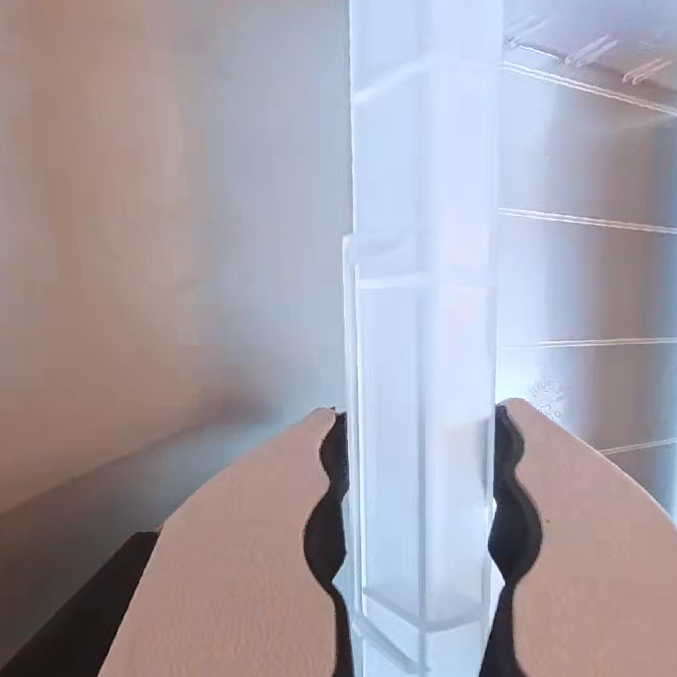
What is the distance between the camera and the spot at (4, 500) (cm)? 12.7cm
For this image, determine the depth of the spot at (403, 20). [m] 0.116m
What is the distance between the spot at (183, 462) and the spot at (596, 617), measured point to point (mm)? 94mm
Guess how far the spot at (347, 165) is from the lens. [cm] 15.9cm
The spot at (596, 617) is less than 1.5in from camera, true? no
